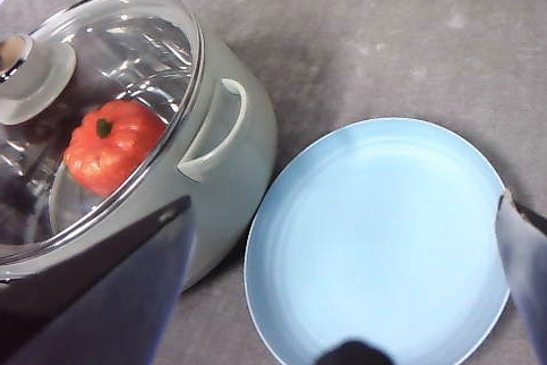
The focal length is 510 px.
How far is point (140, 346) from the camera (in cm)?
10.3
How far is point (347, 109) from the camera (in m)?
0.47
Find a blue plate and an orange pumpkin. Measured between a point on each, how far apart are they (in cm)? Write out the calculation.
Blue plate: pixel (372, 245), depth: about 38.4 cm
Orange pumpkin: pixel (117, 134), depth: about 39.3 cm
Gap in the image plane: about 21.2 cm
Depth gap = 39.3 - 38.4 = 0.9 cm
Distance = sqrt(gap in the image plane^2 + depth gap^2) = sqrt(21.2^2 + 0.9^2) = 21.2 cm
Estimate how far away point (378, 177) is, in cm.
41.4
